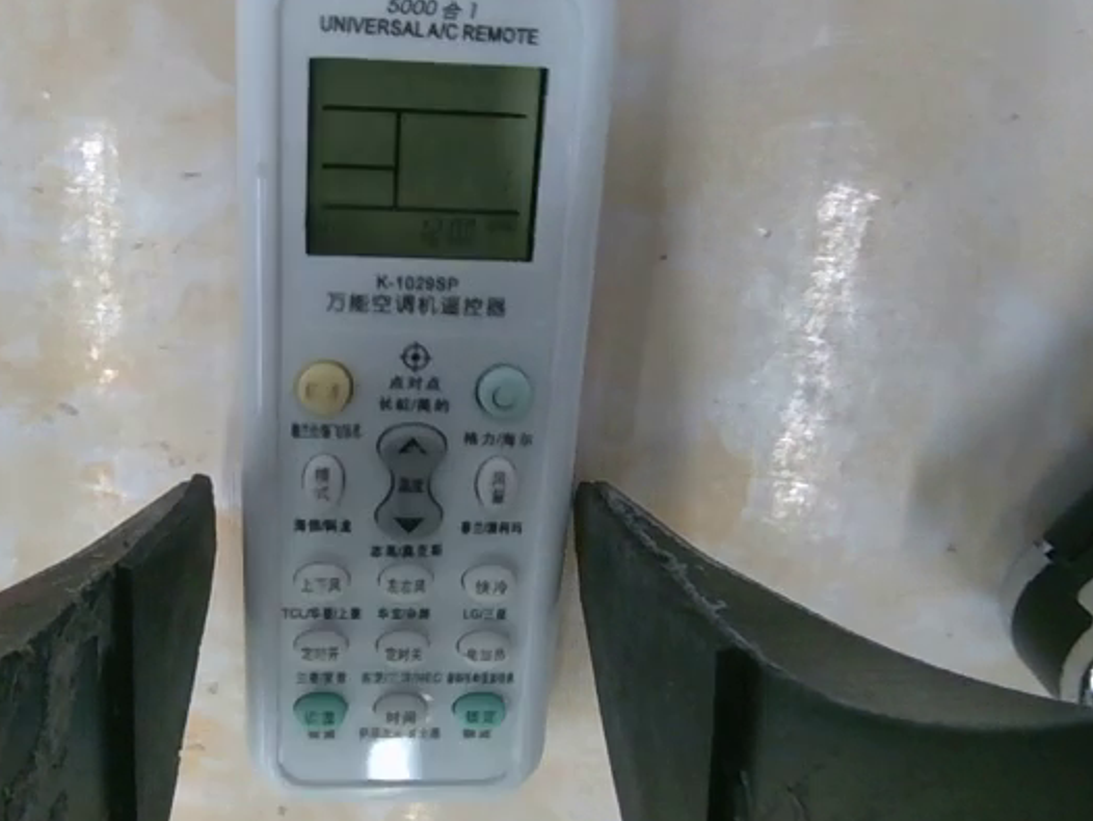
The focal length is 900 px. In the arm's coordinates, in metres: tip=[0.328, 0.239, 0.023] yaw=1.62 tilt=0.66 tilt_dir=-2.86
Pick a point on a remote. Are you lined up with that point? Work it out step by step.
Remote: pixel (427, 42)
Going straight down, the gripper lands at: (394, 499)
Offset right in the image ≈ 0.007 m
Offset up in the image ≈ 0.070 m
Image right, in the arm's axes = (cos(yaw), sin(yaw)) = (cos(1.62), sin(1.62)) = (-0.049, 0.999)
Image up, in the arm's axes = (-sin(yaw), cos(yaw)) = (-0.999, -0.049)
Move = offset right * image right + offset up * image up = 0.007 * (-0.049, 0.999) + 0.070 * (-0.999, -0.049) = (-0.070, 0.004) m
Target = tip + move = (0.328, 0.239) + (-0.070, 0.004) = (0.258, 0.243) m
Length of the move = sqrt((-0.070)^2 + 0.004^2) = 0.070 m
Lined up (within 0.02 m)? 0.070 >= 0.02, so no
